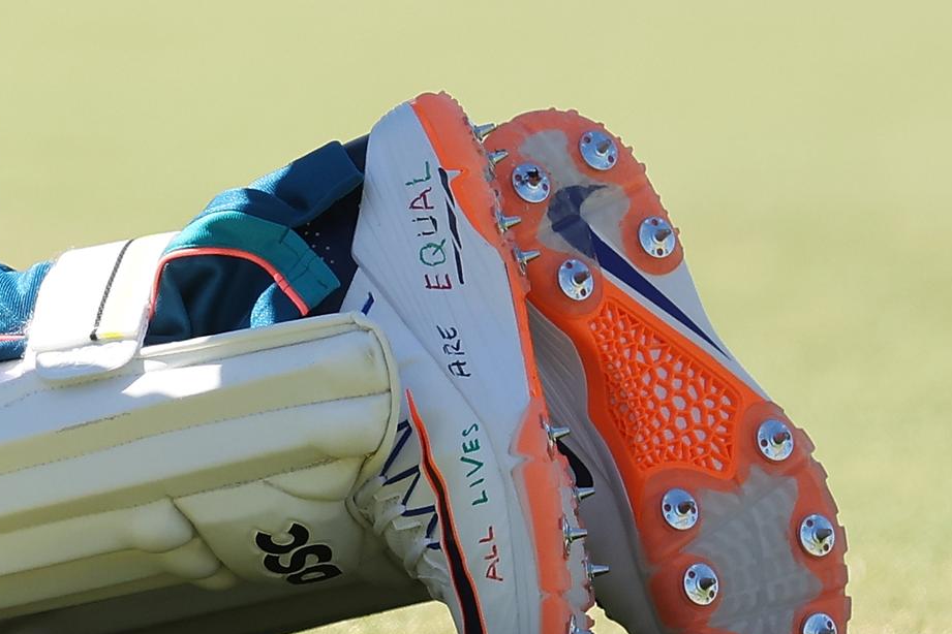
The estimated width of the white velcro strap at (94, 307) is 0.05 metres.
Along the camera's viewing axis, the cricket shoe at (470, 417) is 1.36 metres out.
